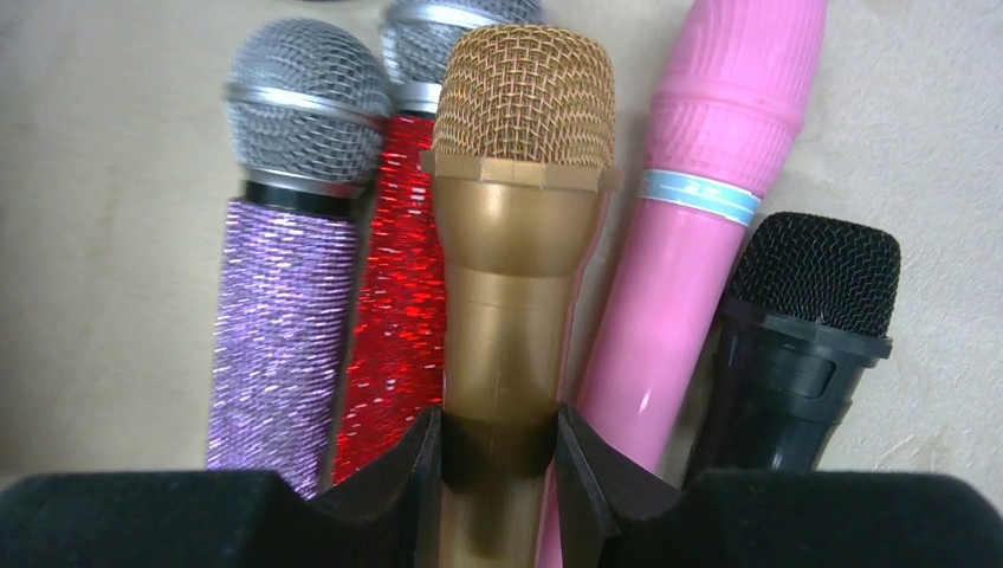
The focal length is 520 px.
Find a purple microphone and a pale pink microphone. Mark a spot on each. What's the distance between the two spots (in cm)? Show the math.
Purple microphone: at (308, 99), depth: about 14.6 cm
Pale pink microphone: at (729, 103), depth: about 14.1 cm
Gap across the image: about 11.8 cm
Depth gap = 14.6 - 14.1 = 0.5 cm
Distance = sqrt(gap across the image^2 + depth gap^2) = sqrt(11.8^2 + 0.5^2) = 11.8 cm
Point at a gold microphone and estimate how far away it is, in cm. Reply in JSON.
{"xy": [517, 162], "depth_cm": 9.9}
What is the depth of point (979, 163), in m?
0.176
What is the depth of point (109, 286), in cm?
20.8
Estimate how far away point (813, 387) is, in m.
0.146
